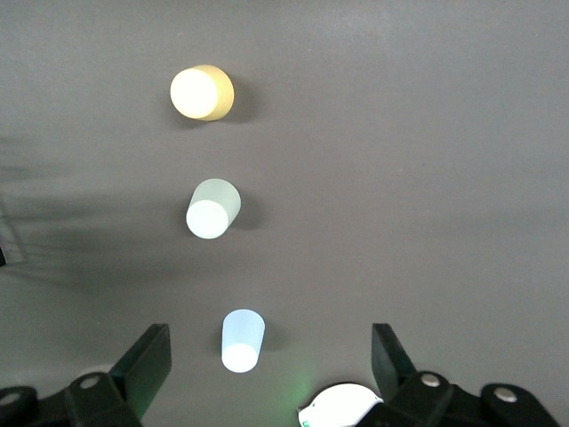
Prompt: Quick check: width of the blue cup near (242,341)?
a: 11.0 centimeters b: 6.8 centimeters
Response: b

Prompt: How far is the blue cup near (242,341) from me, looking through this camera?
a: 32.8 centimeters b: 19.6 centimeters c: 54.7 centimeters
Response: c

Prompt: Could you tell me how long the blue cup near (242,341) is in the real world?
a: 38.0 centimeters b: 10.6 centimeters c: 72.2 centimeters d: 20.0 centimeters
Response: b

